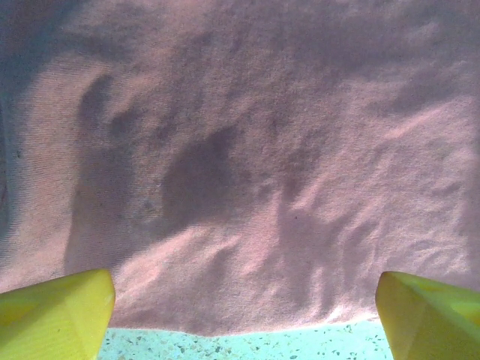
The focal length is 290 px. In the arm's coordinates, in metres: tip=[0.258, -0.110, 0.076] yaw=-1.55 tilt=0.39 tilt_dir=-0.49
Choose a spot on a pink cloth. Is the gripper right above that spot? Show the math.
Pink cloth: at (245, 157)
Where the gripper would land: (220, 228)
Error right in the image: about 0.013 m
Error up in the image: about 0.038 m
Image right, in the arm's axes = (cos(yaw), sin(yaw)) = (cos(-1.55), sin(-1.55)) = (0.021, -1.000)
Image up, in the arm's axes = (-sin(yaw), cos(yaw)) = (1.000, 0.021)
Move = error right * image right + error up * image up = 0.013 * (0.021, -1.000) + 0.038 * (1.000, 0.021) = (0.038, -0.012) m
Goal = tip + move = (0.258, -0.110) + (0.038, -0.012) = (0.296, -0.122) m
Length of the move = sqrt(0.038^2 + (-0.012)^2) = 0.040 m
Lined up (within 0.02 m)? 0.040 >= 0.02, so no
